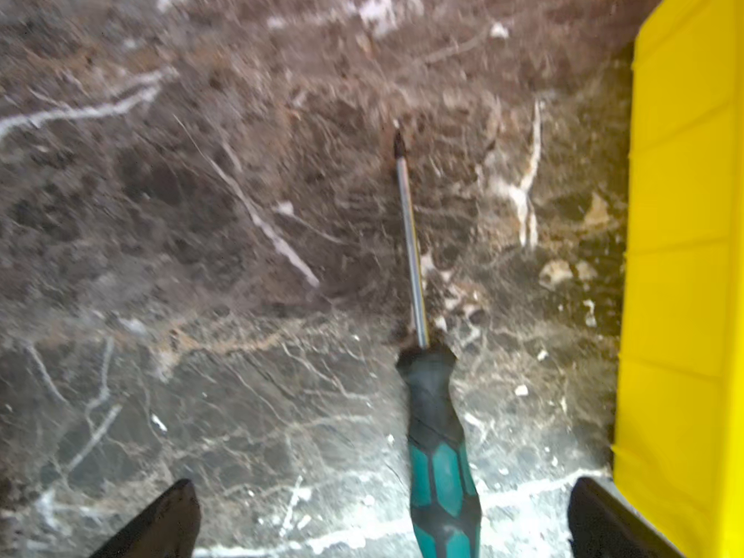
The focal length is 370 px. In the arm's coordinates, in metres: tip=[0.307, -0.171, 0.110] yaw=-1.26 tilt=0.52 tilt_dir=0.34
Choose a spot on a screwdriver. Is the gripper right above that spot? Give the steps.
Screwdriver: at (444, 500)
Going straight down, the gripper lands at: (383, 404)
Offset right in the image: about 0.026 m
Offset up in the image: about -0.029 m
Image right, in the arm's axes = (cos(yaw), sin(yaw)) = (cos(-1.26), sin(-1.26)) = (0.306, -0.952)
Image up, in the arm's axes = (-sin(yaw), cos(yaw)) = (0.952, 0.306)
Move = offset right * image right + offset up * image up = 0.026 * (0.306, -0.952) + (-0.029) * (0.952, 0.306) = (-0.020, -0.034) m
Target = tip + move = (0.307, -0.171) + (-0.020, -0.034) = (0.287, -0.205) m
Distance to move = sqrt((-0.020)^2 + (-0.034)^2) = 0.039 m
Lined up (within 0.02 m)? 0.039 >= 0.02, so no
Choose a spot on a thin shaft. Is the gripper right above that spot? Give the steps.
Thin shaft: at (400, 144)
Going straight down, the gripper lands at: (383, 404)
Offset right in the image: about 0.010 m
Offset up in the image: about 0.127 m
Image right, in the arm's axes = (cos(yaw), sin(yaw)) = (cos(-1.26), sin(-1.26)) = (0.306, -0.952)
Image up, in the arm's axes = (-sin(yaw), cos(yaw)) = (0.952, 0.306)
Move = offset right * image right + offset up * image up = 0.010 * (0.306, -0.952) + 0.127 * (0.952, 0.306) = (0.124, 0.029) m
Target = tip + move = (0.307, -0.171) + (0.124, 0.029) = (0.431, -0.142) m
Distance to move = sqrt(0.124^2 + 0.029^2) = 0.127 m
Lined up (within 0.02 m)? 0.127 >= 0.02, so no
